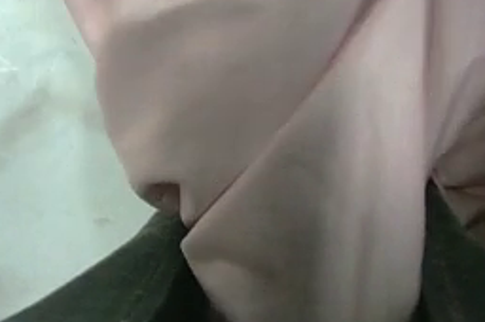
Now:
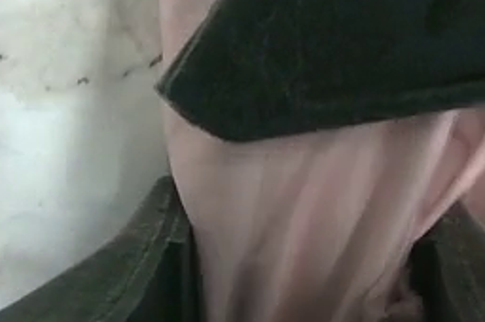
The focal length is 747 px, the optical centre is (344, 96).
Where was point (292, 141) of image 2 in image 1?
moved
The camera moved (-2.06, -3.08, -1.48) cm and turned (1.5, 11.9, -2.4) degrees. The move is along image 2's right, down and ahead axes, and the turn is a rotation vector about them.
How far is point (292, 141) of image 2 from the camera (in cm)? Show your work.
Match in image 1: it moved, so can't triangulate
Depth: about 10.7 cm
